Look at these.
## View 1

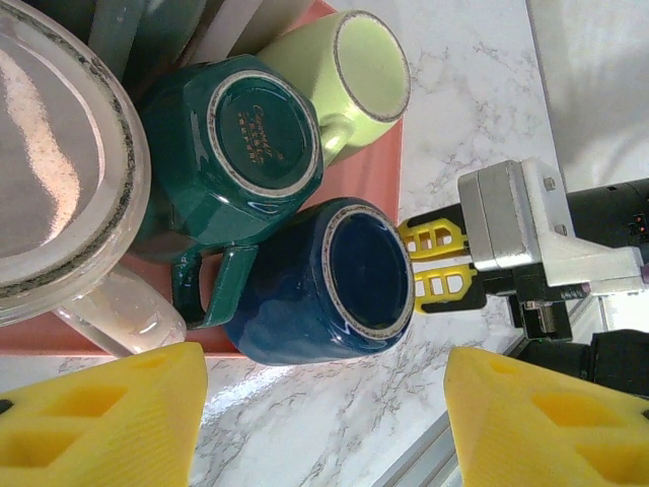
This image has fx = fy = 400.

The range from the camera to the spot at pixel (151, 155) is 14.0 centimeters.
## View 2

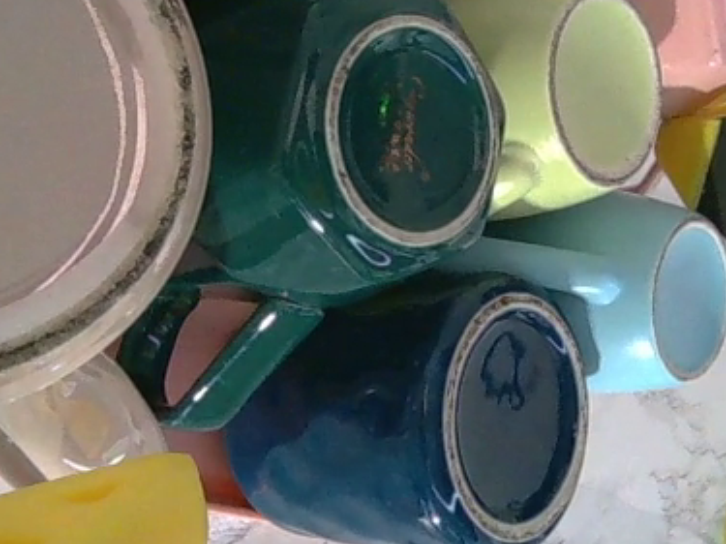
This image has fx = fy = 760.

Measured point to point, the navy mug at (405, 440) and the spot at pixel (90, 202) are 10.9 centimeters apart.
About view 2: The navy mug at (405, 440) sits 19.4 centimeters from the camera.
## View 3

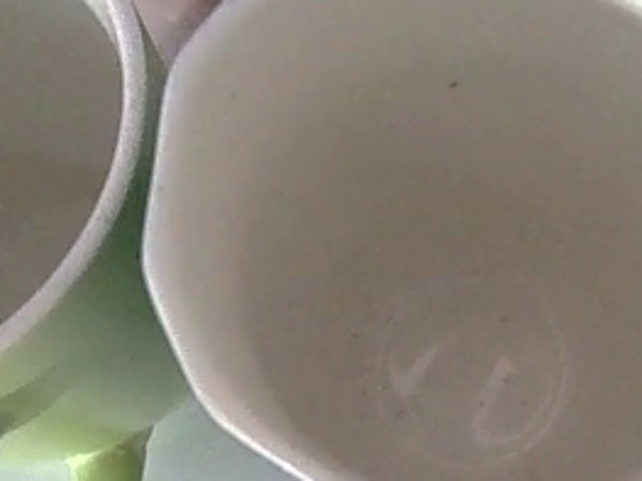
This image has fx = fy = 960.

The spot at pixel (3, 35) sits 17.1 centimeters from the camera.
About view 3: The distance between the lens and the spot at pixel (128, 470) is 19.3 centimeters.
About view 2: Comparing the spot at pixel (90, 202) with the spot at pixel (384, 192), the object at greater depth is the spot at pixel (384, 192).
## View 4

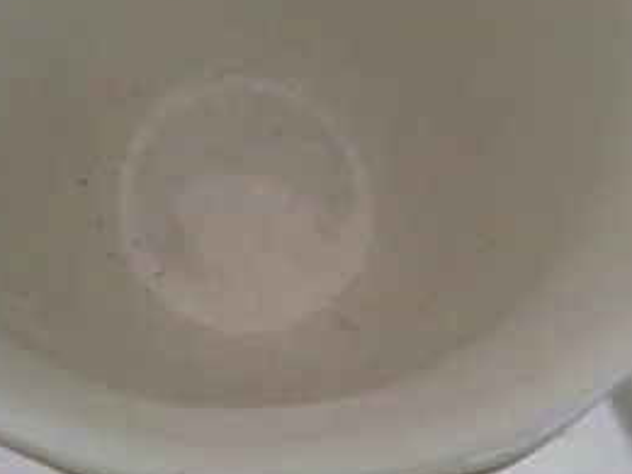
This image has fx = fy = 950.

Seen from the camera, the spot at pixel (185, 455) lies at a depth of 5.3 centimeters.
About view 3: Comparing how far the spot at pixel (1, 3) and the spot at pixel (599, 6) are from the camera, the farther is the spot at pixel (1, 3).
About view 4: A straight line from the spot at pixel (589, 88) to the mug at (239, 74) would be 5.0 centimeters long.
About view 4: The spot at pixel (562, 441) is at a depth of 63.5 centimeters.
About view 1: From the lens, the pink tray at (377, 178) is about 34.6 centimeters away.
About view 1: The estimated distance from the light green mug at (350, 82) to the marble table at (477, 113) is 34.7 centimeters.
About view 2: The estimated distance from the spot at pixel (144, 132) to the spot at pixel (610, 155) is 14.1 centimeters.
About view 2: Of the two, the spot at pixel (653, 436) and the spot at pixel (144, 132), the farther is the spot at pixel (653, 436).
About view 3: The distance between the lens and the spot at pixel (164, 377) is 17.6 centimeters.
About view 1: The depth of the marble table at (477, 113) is 47.8 centimeters.
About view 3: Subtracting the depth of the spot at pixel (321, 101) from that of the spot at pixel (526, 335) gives 6.6 centimeters.
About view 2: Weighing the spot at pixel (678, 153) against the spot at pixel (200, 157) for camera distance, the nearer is the spot at pixel (200, 157).
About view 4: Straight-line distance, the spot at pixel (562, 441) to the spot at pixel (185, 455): 62.1 centimeters.
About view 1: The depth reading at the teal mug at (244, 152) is 13.9 centimeters.
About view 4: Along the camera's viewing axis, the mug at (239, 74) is 13.2 centimeters out.
